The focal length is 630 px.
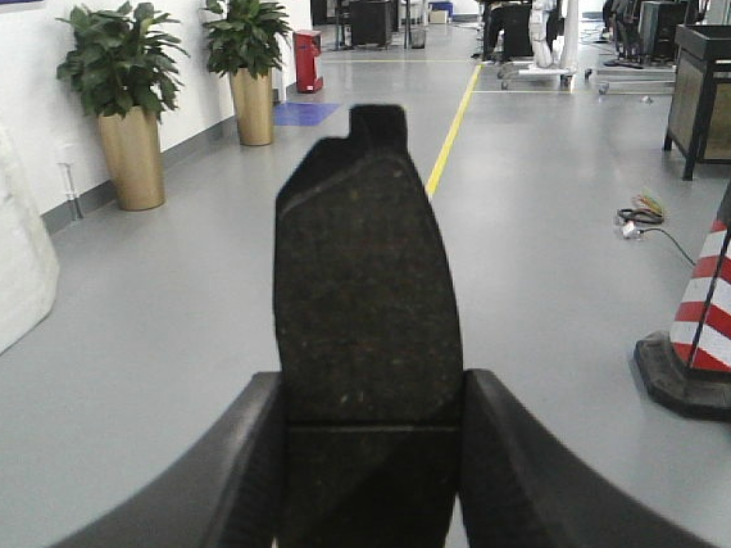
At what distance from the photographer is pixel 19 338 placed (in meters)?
2.228

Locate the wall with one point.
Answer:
[169, 25]

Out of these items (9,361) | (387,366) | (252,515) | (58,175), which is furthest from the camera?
(58,175)

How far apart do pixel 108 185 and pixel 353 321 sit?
361.9 cm

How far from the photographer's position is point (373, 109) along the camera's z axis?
0.121 m

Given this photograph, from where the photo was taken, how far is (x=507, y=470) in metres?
0.091

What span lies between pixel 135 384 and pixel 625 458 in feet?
4.593

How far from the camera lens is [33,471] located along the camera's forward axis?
5.335ft

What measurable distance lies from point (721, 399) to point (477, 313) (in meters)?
0.814

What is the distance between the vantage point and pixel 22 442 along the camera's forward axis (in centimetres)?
173.6

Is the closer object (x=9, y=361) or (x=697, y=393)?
(x=697, y=393)

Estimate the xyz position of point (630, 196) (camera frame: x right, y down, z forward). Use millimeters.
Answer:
(1392, -406, 3323)

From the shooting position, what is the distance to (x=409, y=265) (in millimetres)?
118

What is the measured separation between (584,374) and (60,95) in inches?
104.30

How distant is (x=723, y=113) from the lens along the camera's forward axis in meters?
3.340

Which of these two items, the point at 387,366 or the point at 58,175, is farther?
the point at 58,175

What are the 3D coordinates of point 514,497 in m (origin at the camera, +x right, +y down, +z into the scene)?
(0.020, 0.030, 0.087)

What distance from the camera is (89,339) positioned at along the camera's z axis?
2204 millimetres
